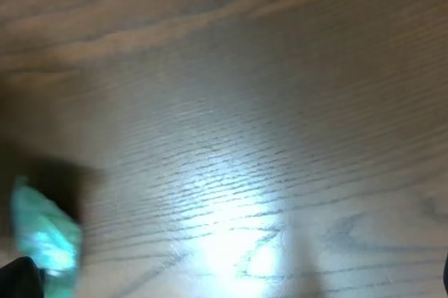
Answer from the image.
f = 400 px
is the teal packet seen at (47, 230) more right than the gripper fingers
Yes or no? No.
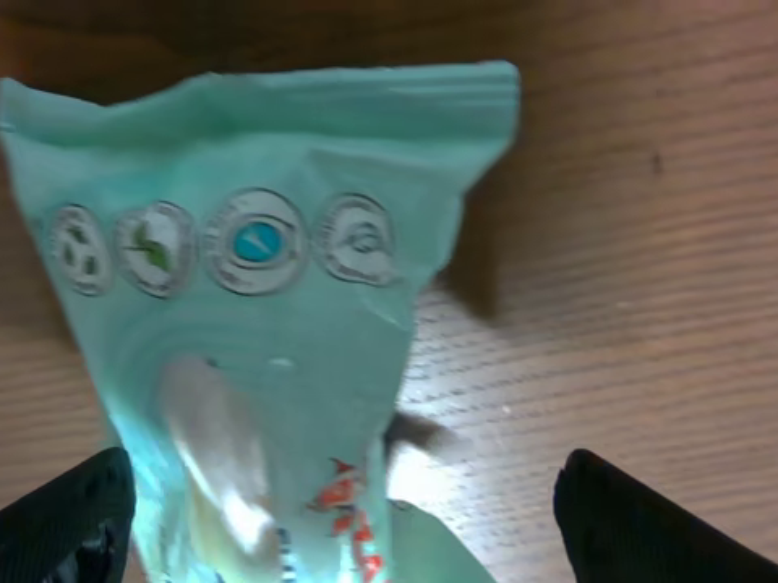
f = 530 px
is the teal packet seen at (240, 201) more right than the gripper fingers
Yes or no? No.
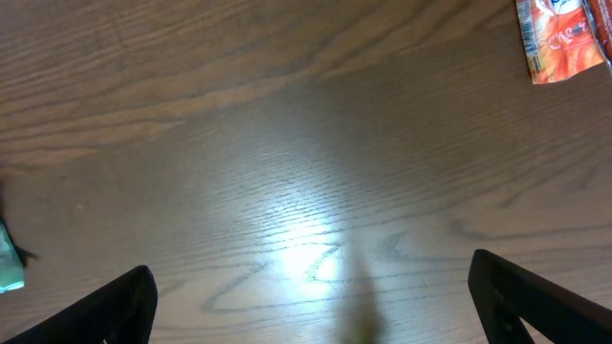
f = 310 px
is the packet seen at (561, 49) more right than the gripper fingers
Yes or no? Yes.
